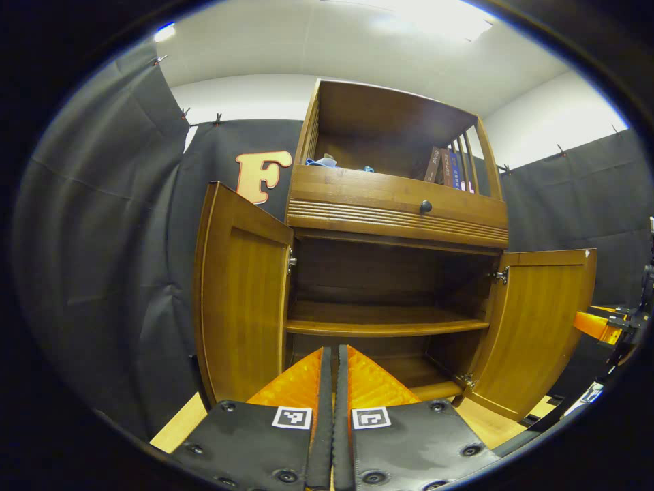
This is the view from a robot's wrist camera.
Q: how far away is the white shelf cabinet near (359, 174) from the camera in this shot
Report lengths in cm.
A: No white shelf cabinet in this image
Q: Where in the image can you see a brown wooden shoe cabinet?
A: (397, 217)
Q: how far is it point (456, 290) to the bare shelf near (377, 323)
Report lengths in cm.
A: 36.7 cm
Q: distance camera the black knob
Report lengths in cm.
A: 42.9 cm
